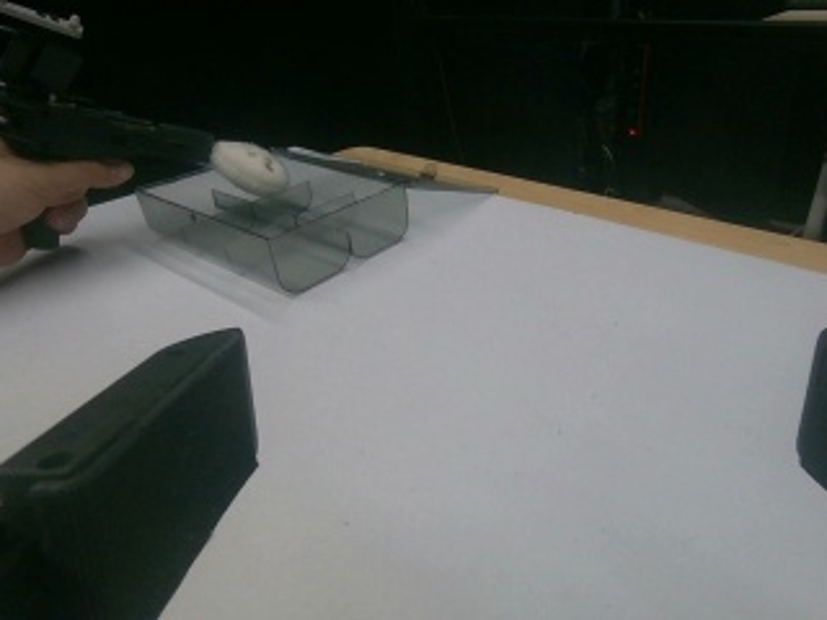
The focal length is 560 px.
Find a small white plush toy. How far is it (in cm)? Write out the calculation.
Pixel: (244, 161)
Endpoints: (239, 187), (259, 148)
Size in the image = sqrt((259 - 239)^2 + (187 - 148)^2) = 44 px
Actual size: about 3.8 cm
Distance = focal length * actual size / size in the image = 560 * 3.8 / 44 = 48.4 cm
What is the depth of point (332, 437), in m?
0.26
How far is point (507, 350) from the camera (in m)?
0.31
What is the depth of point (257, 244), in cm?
35.7
